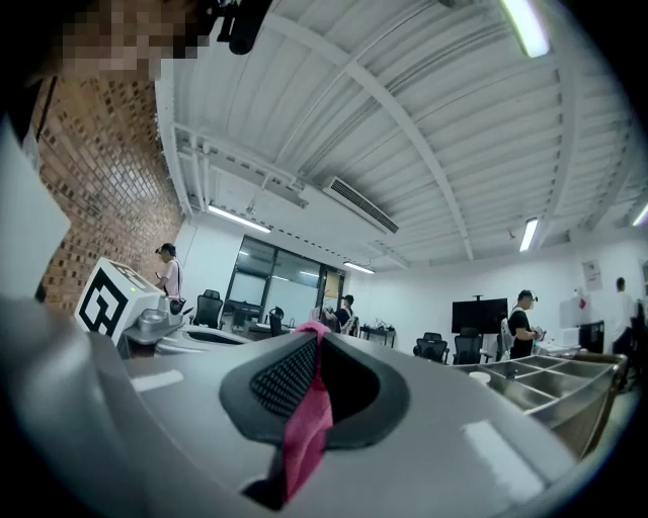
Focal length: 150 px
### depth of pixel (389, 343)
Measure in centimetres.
Approx. 322 cm

